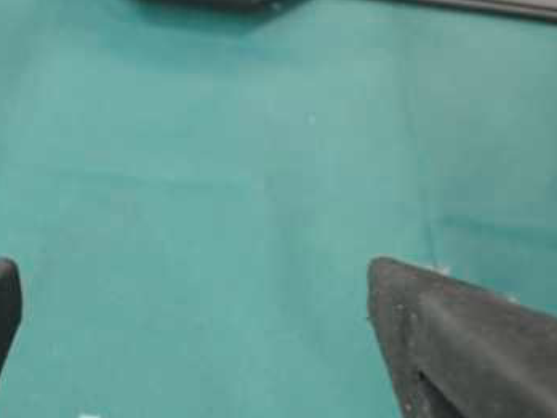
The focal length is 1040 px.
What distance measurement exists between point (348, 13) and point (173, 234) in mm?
270

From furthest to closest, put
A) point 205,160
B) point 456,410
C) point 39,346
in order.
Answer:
point 205,160 → point 39,346 → point 456,410

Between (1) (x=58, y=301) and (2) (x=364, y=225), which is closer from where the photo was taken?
(1) (x=58, y=301)

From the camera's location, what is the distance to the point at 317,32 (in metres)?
0.706

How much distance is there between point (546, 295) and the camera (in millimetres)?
551

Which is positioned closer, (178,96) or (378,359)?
(378,359)

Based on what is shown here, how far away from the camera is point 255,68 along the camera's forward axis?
26.07 inches

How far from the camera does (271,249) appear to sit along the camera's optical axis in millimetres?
536

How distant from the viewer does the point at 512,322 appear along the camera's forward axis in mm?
122

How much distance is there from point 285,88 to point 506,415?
0.554 m

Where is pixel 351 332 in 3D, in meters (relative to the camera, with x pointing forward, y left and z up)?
(0.502, -0.035, -0.059)

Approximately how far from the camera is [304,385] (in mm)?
471

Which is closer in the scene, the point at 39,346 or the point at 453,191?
the point at 39,346

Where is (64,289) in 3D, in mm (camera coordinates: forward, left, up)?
(484, 101, -38)

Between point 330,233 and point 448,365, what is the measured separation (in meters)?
0.432

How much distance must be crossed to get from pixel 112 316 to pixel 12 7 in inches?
10.77

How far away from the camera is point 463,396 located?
121 mm

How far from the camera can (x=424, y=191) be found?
598 mm

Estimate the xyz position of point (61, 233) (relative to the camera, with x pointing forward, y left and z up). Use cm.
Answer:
(51.4, 10.8, -1.2)

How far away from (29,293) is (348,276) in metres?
0.161

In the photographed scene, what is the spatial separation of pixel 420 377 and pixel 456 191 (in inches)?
18.60

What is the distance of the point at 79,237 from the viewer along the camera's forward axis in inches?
20.21

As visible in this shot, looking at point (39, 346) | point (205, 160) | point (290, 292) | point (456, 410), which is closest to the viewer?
point (456, 410)
